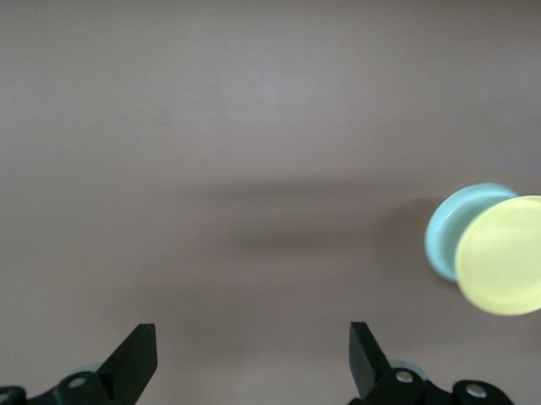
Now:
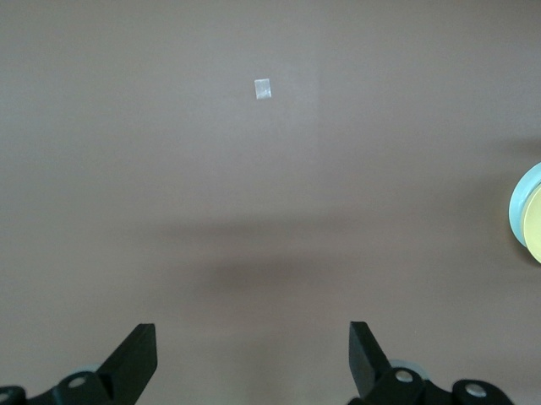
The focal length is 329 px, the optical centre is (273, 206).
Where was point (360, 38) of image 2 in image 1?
[261, 65]
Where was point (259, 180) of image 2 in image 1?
[167, 211]
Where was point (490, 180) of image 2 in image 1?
[406, 209]
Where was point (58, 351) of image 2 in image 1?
out of view
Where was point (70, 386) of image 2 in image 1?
on the gripper
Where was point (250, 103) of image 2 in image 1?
[152, 134]
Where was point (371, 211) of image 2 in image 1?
[282, 240]
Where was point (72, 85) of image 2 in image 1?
out of view
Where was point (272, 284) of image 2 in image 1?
[187, 310]
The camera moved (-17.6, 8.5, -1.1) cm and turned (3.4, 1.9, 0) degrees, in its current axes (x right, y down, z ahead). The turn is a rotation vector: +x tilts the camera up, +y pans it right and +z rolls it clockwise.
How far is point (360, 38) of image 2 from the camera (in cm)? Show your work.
In image 1: (261, 65)
Lens distortion: small
Corrected for the turn = (261, 65) rotated by (-3.4, -1.9, 0) degrees = (250, 87)
Disparity in x = 250 - 360 = -110 px
Pixels from centre = 250 - 273 = -23 px
Depth = (focal length × move right - pixels from centre × move ahead) / disparity = (329 × (-17.6) - (-23) × (-1.1)) / (-110) = (-5790.4 - 25.3) / (-110) = -5815.7 / (-110) = 52.9 cm
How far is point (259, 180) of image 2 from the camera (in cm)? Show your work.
In image 1: (167, 211)
Lens distortion: small
Corrected for the turn = (167, 211) rotated by (-3.4, -1.9, 0) degrees = (155, 231)
Disparity in x = 155 - 259 = -104 px
Pixels from centre = 155 - 273 = -118 px
Depth = (focal length × move right - pixels from centre × move ahead) / disparity = (329 × (-17.6) - (-118) × (-1.1)) / (-104) = (-5790.4 - 129.8) / (-104) = -5920.2 / (-104) = 56.9 cm
